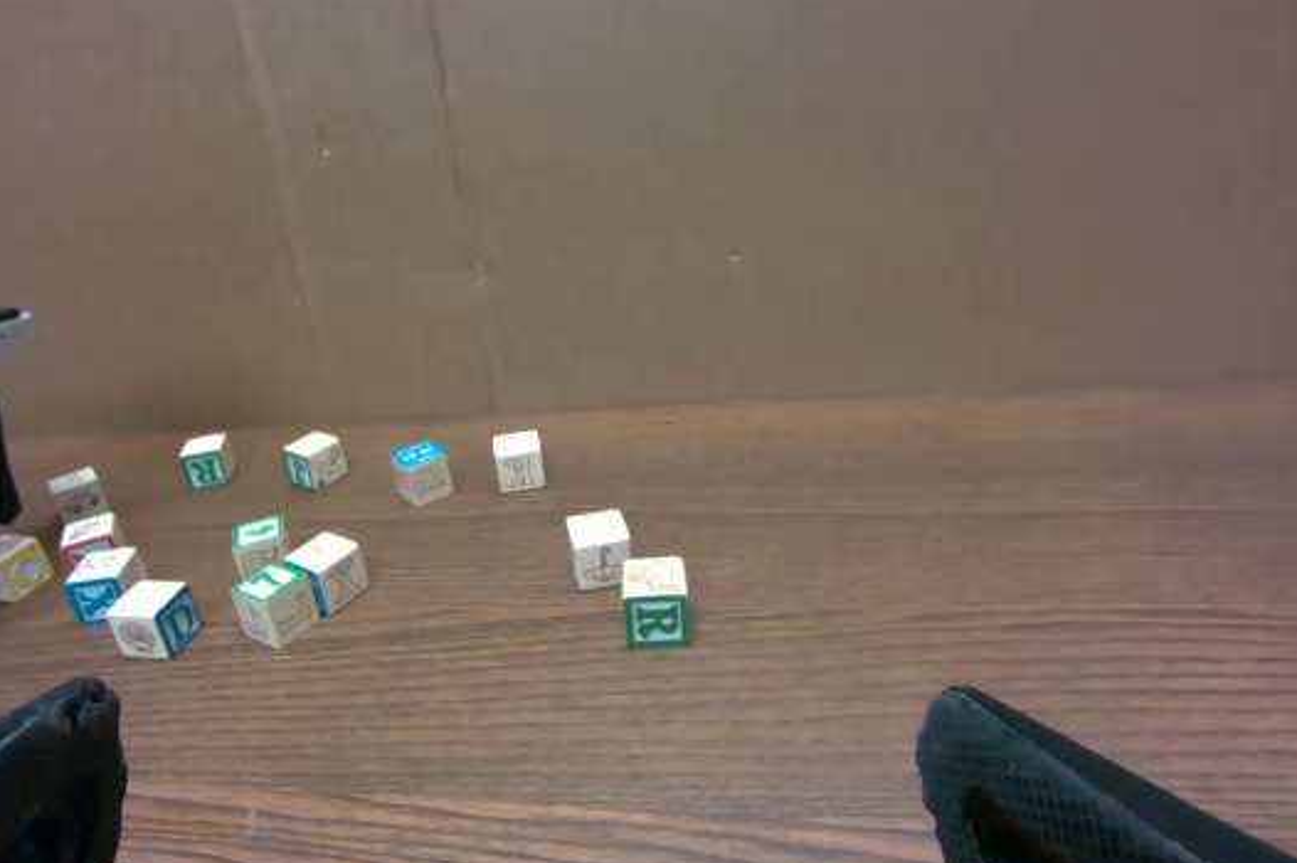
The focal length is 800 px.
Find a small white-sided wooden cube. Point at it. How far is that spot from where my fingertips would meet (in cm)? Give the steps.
Where the fingertips would meet: at (538, 724), depth ~ 9.5 cm
Small white-sided wooden cube: at (600, 533), depth ~ 41.9 cm
Forward = object depth - fingertip depth = 41.9 - 9.5 = 32.4 cm
Right of the fingertips ~ 3.2 cm
Down from the fingertips ~ 1.9 cm
Distance = sqrt(forward**2 + right**2 + down**2) = sqrt(32.4**2 + 3.2**2 + 1.9**2) = 32.6 cm
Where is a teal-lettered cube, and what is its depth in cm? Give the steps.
Pixel: (654, 573)
Edges: (653, 557), (660, 643)
Apparent size = sqrt((660 - 653)**2 + (643 - 557)**2) = 86 px
Actual size ~ 4.0 cm
Distance from the camera = focal length * actual size / apparent size = 800 * 4.0 / 86 = 37.2 cm
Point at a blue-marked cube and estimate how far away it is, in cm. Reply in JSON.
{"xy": [112, 570], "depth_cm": 45.3}
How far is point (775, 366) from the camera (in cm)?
60.8
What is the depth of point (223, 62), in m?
0.585
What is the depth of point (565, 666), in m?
0.375
